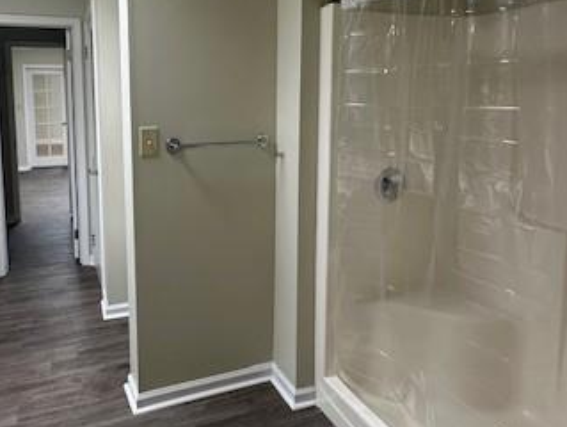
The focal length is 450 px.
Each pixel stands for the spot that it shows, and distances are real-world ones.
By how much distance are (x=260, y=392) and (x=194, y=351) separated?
1.26 feet

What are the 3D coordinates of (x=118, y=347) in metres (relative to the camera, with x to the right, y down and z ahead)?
(-0.95, 0.74, 2.57)

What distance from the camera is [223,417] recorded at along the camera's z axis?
2.13 metres

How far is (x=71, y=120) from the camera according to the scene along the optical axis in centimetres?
343

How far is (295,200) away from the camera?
2.05m

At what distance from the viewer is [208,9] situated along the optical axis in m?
1.81

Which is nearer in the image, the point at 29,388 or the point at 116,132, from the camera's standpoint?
the point at 29,388

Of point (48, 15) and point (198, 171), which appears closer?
point (198, 171)

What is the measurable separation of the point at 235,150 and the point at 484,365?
1.30m

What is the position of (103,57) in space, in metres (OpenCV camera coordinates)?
(-1.08, -0.93, 2.47)

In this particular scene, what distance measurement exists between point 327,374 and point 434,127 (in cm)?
119

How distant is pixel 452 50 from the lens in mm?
1621

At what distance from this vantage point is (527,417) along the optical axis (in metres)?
1.98

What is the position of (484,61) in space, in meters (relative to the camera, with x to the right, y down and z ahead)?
(0.66, -0.52, 1.59)

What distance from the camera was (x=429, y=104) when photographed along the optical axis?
173cm

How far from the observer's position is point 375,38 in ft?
5.90

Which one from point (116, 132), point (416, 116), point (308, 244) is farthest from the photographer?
point (116, 132)

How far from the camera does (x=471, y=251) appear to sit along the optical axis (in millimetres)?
1910

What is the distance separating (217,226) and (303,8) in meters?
1.02

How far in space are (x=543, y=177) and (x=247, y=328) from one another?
1386 millimetres

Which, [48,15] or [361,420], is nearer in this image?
[361,420]

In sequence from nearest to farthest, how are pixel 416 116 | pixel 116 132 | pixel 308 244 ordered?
pixel 416 116, pixel 308 244, pixel 116 132

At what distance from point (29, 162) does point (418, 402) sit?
26.4 feet
